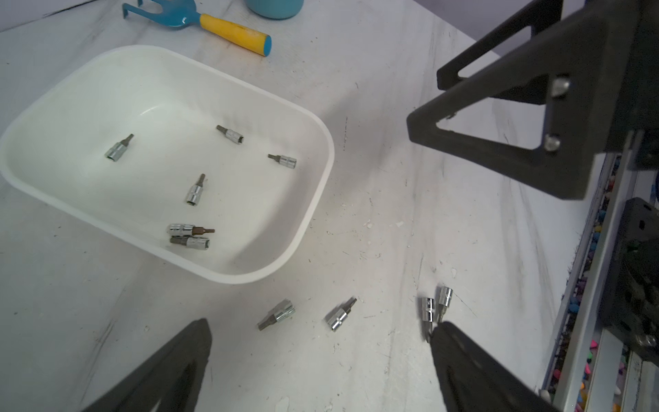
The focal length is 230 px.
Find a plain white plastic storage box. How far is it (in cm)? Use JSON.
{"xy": [145, 92], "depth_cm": 25.8}
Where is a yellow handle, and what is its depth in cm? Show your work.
Position in the image: (255, 40)
Endpoints: (200, 18), (271, 47)
Span in pixels = √((271 - 200)² + (47 - 18)²) = 77 px
Actual span ≈ 10.5 cm
Distance from the camera = focal length · actual span / span in pixels = 230 · 10.5 / 77 = 31.4 cm
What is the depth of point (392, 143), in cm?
31.3
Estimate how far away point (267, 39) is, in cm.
32.8
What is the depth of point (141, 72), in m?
0.244
